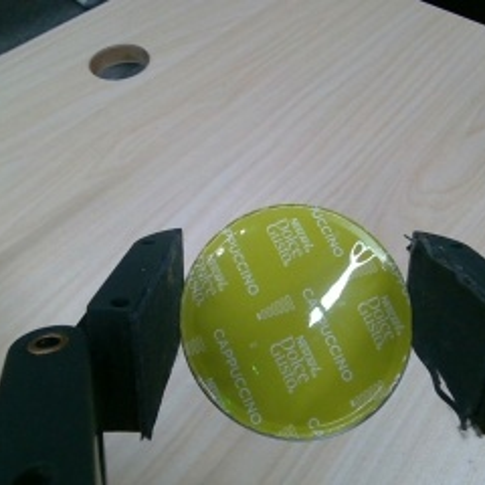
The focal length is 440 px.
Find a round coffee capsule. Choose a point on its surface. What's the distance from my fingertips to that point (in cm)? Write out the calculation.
Where the fingertips would meet: at (298, 271), depth: about 11.4 cm
Round coffee capsule: at (298, 314), depth: about 9.3 cm
Forward = object depth - fingertip depth = 9.3 - 11.4 = -2.1 cm
Right of the fingertips: about -0.2 cm
Down from the fingertips: about 0.8 cm
Straight-line distance = sqrt(forward^2 + right^2 + down^2) = sqrt((-2.1)^2 + (-0.2)^2 + 0.8^2) = 2.3 cm
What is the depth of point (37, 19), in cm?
157.6
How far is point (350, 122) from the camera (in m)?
0.322
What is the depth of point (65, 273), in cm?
24.9
